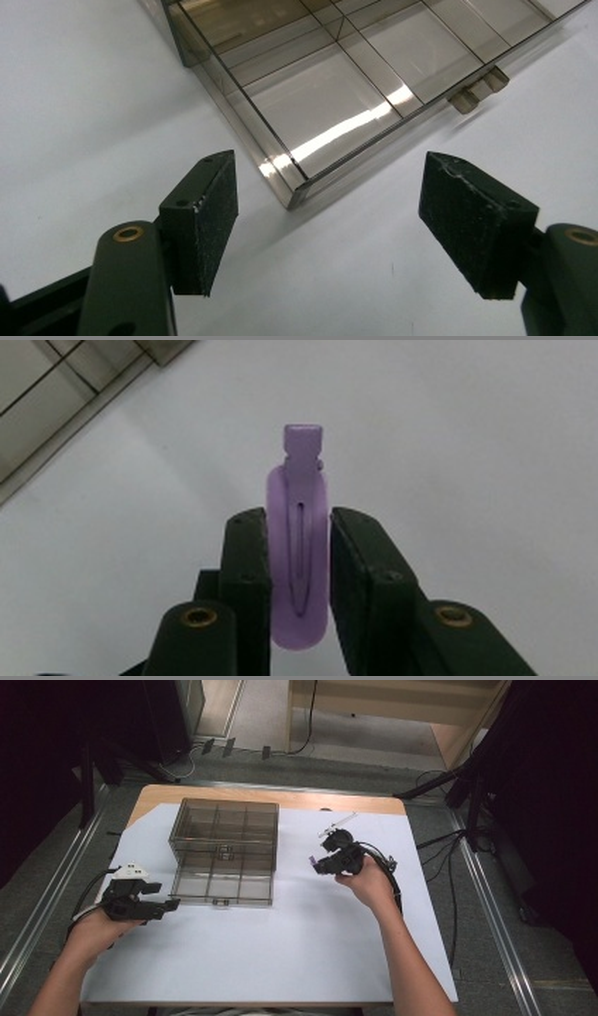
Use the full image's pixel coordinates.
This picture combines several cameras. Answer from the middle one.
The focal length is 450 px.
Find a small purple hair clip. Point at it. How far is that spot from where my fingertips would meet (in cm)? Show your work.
Where the fingertips would meet: at (298, 549), depth ≈ 11.2 cm
Small purple hair clip: at (300, 546), depth ≈ 9.5 cm
Forward = object depth − fingertip depth = 9.5 − 11.2 = -1.7 cm
Right of the fingertips ≈ -0.1 cm
Down from the fingertips ≈ -0.1 cm
Distance = √(forward² + right² + down²) = √((-1.7)² + (-0.1)² + (-0.1)²) = 1.7 cm
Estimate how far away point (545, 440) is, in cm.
16.3
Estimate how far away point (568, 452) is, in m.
0.16
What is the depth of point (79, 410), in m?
0.18
